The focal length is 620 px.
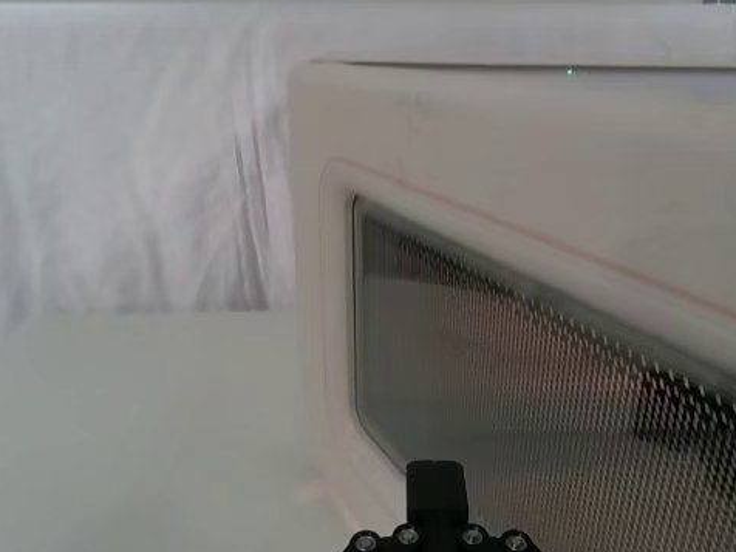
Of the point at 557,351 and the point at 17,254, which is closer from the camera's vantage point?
the point at 557,351

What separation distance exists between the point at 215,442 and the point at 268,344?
5.86 inches

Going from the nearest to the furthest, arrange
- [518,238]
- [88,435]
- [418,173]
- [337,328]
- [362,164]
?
[518,238], [418,173], [362,164], [337,328], [88,435]

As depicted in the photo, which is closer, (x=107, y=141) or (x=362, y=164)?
(x=362, y=164)

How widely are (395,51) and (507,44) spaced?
116mm

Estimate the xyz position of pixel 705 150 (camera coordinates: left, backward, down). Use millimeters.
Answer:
(-70, -122, -26)

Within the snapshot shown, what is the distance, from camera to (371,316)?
0.297m

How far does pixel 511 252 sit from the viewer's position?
0.606 ft

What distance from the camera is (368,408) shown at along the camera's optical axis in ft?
1.043

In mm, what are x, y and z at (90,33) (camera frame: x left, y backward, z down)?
(281, -624, -246)

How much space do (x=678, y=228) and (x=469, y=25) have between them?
0.540 m

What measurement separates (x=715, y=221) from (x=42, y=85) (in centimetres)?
68.6

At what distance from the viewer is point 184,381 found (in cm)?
52.5

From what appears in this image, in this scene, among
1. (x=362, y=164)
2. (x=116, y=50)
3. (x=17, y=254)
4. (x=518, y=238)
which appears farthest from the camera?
(x=17, y=254)

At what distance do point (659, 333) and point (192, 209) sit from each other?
0.607m

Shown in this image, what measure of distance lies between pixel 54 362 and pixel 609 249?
1.777 feet

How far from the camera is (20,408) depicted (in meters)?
0.495

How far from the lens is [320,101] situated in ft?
0.940

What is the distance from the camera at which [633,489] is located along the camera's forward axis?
0.556ft

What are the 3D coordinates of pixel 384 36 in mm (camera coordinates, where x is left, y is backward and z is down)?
(-17, -615, -243)

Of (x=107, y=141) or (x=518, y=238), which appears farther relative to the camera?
(x=107, y=141)

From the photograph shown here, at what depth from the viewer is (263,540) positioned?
1.170 feet

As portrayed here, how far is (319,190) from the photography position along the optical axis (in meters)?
0.309
